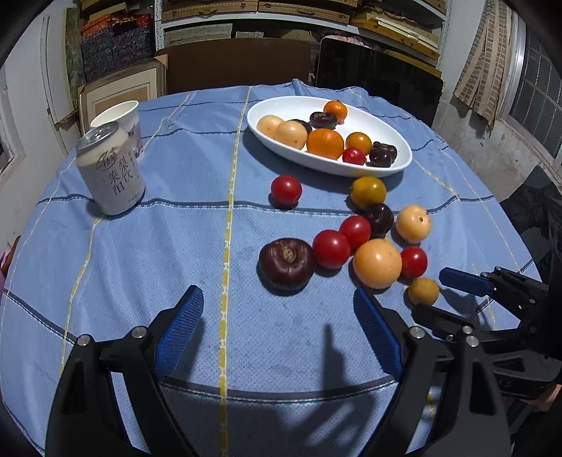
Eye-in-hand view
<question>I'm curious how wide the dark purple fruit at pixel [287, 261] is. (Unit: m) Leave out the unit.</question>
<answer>0.042</answer>
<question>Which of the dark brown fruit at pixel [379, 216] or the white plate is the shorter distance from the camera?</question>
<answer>dark brown fruit</answer>
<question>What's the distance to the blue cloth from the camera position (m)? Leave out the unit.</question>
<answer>0.116</answer>
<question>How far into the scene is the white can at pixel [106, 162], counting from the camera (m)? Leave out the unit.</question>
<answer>0.144</answer>
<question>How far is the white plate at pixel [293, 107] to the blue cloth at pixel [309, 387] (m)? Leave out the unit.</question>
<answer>0.408</answer>
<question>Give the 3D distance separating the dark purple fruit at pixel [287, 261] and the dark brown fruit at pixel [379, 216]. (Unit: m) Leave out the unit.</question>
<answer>0.098</answer>
